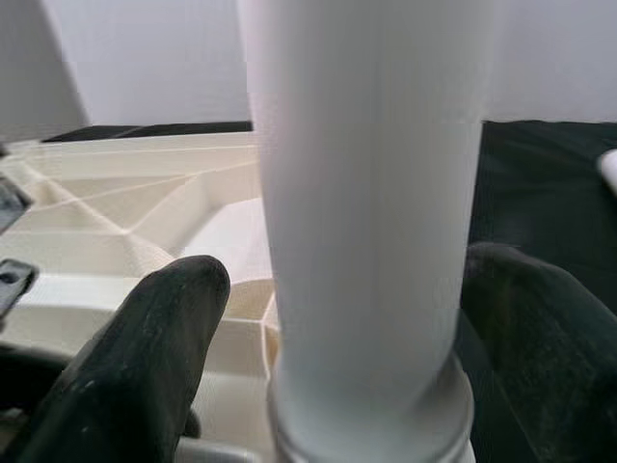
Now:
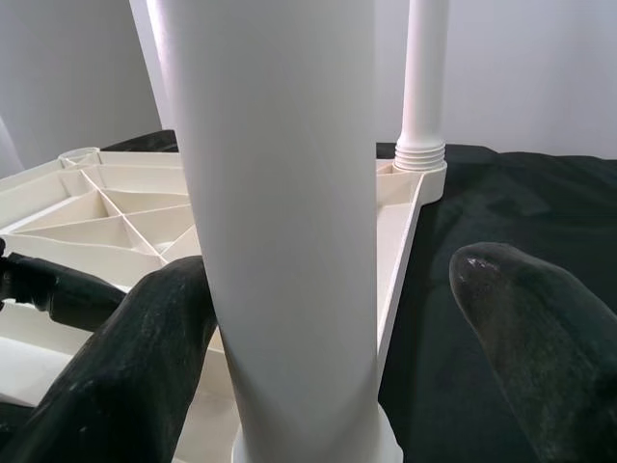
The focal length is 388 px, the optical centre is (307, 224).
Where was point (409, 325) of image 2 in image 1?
hidden
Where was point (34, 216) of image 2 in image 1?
out of view
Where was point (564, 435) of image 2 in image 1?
on the gripper
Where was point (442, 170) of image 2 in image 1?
hidden
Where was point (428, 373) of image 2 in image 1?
hidden
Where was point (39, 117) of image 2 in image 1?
out of view
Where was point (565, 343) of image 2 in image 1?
on the gripper
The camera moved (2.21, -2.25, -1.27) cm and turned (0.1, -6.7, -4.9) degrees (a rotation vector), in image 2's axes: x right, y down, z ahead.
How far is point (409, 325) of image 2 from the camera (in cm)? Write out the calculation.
In image 1: hidden, so can't triangulate
Depth ≈ 25.0 cm
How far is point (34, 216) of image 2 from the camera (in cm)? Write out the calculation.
In image 1: out of view, so can't triangulate
Depth ≈ 44.5 cm
